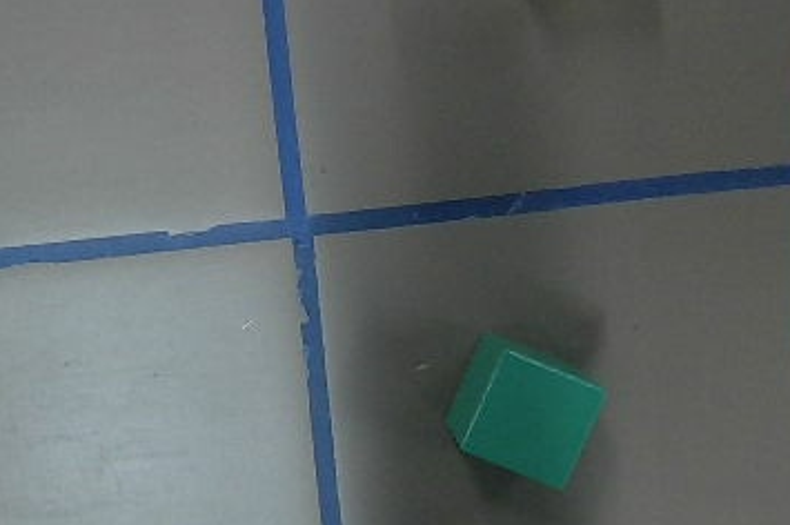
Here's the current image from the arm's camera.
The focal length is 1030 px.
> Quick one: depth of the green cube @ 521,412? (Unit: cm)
approx. 44.9 centimeters
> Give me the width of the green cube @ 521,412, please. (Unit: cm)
approx. 6.0 centimeters
